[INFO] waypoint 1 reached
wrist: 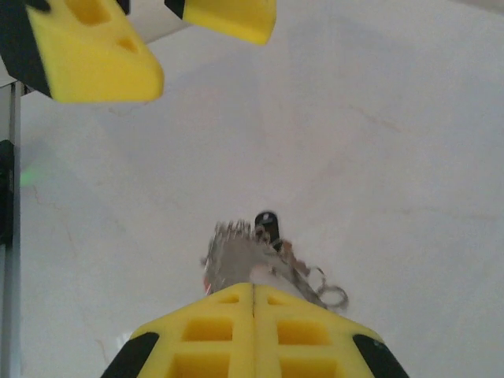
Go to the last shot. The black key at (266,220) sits 291mm from the camera.
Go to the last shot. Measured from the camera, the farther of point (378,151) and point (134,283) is point (378,151).
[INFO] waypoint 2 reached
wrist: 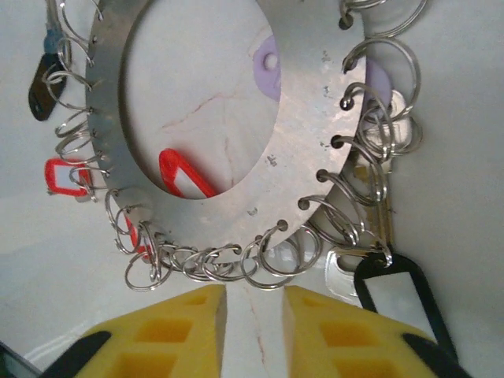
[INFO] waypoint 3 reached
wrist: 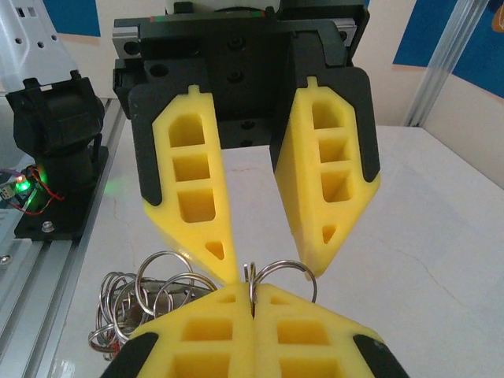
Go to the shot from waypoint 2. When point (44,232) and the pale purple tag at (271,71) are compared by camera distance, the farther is point (44,232).
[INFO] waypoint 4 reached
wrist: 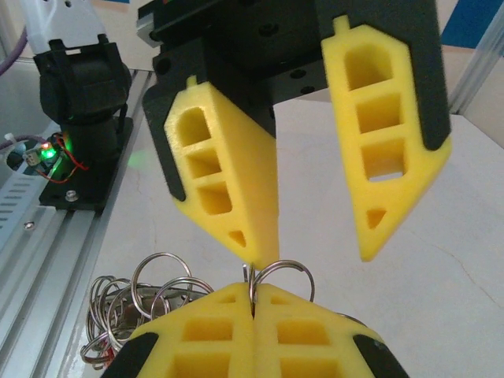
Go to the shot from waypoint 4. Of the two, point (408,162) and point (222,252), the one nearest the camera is point (408,162).
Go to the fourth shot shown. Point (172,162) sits 100mm from the camera.
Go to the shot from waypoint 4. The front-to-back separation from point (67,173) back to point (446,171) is 148mm.
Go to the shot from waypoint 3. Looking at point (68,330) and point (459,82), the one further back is point (459,82).
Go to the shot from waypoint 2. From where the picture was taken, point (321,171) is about 101mm away.
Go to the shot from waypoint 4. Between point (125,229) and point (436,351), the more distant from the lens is point (125,229).
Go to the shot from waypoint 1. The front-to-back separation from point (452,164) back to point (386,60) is 127mm.
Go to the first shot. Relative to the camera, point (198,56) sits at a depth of 530mm.
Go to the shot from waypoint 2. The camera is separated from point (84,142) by 176mm.
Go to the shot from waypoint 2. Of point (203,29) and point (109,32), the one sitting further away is point (109,32).
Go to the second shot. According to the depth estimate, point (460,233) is 89mm from the camera.
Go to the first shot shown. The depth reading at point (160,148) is 394mm.
